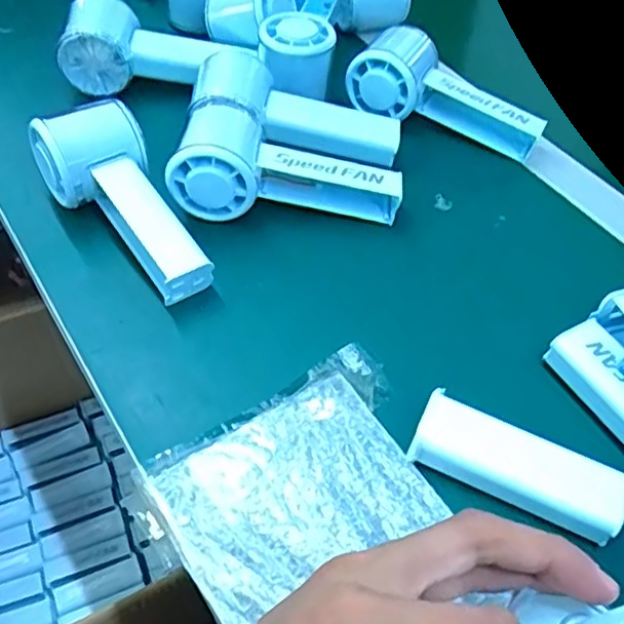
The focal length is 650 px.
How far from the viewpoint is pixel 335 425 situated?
0.344m

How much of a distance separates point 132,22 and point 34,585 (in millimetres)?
645

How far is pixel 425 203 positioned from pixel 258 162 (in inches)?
4.94

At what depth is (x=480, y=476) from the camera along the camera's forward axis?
0.319m

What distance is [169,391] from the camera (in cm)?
35.6

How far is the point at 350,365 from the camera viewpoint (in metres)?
0.374

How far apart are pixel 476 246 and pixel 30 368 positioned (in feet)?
2.066

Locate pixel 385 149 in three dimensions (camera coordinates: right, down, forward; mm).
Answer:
(53, -117, 467)

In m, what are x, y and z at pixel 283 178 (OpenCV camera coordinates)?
(-0.019, -0.089, 0.432)

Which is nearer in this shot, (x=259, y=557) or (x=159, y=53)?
(x=259, y=557)

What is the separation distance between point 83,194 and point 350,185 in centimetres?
17.4

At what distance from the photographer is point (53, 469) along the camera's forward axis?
87.6 cm

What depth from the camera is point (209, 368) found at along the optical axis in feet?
1.206

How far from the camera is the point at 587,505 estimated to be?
30.5 centimetres

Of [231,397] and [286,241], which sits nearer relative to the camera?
[231,397]

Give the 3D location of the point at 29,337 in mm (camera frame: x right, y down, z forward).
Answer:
(-346, 31, 797)

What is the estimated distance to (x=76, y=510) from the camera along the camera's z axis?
84.4 centimetres

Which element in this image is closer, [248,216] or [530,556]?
[530,556]

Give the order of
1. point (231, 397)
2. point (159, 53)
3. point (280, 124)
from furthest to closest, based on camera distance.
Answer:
point (159, 53)
point (280, 124)
point (231, 397)

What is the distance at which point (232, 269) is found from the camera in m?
0.422

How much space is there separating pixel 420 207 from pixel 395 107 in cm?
9.2

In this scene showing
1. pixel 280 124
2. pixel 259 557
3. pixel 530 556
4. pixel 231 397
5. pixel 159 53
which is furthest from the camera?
pixel 159 53
